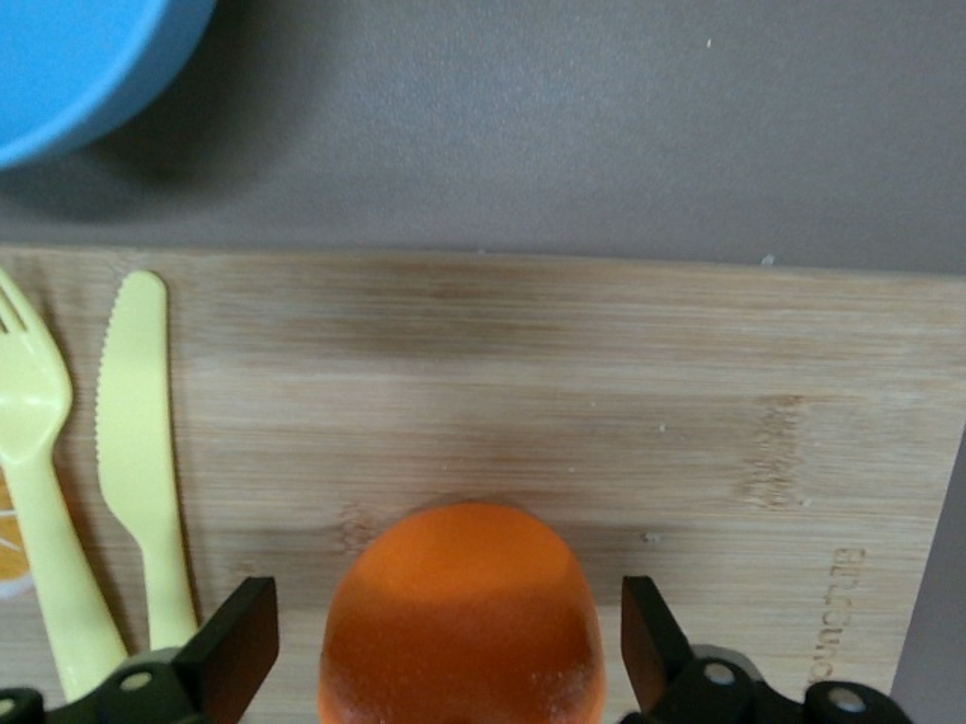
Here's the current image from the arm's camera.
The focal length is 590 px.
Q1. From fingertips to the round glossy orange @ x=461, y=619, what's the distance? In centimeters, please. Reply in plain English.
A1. Straight-line range from the fingertips to the round glossy orange @ x=461, y=619: 3.5 centimeters.

